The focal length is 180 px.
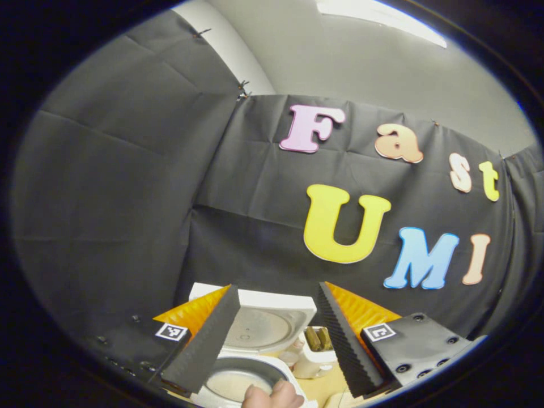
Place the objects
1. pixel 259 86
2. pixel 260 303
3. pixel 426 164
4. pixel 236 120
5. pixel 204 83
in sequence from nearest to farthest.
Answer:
pixel 260 303 → pixel 426 164 → pixel 204 83 → pixel 236 120 → pixel 259 86

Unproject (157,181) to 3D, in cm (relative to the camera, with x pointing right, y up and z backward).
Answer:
(-49.3, 11.3, -65.9)

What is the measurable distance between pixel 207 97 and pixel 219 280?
3.611 feet

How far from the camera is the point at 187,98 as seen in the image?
679 millimetres

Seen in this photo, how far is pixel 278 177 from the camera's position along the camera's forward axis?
0.851 meters

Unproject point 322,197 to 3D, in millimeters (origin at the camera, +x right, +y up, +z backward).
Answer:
(211, 32, -741)

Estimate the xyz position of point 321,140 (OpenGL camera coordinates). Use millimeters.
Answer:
(247, 362, -835)

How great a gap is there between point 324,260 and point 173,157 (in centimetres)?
83.5

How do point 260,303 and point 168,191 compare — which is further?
point 168,191

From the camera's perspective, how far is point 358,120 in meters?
0.791

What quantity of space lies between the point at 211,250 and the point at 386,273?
81.3 cm

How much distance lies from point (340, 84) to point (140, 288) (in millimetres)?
3364

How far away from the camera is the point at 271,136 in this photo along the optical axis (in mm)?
938

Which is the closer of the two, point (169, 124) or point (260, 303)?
point (260, 303)

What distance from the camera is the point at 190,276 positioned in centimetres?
81.9

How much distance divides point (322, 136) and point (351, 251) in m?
0.637

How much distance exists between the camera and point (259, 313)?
0.299 m

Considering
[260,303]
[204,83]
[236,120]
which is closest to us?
[260,303]

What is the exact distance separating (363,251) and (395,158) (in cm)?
51.2

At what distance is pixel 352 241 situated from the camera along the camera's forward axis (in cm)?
66.9

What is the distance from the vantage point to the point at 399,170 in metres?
0.663

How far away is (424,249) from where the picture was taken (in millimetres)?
551
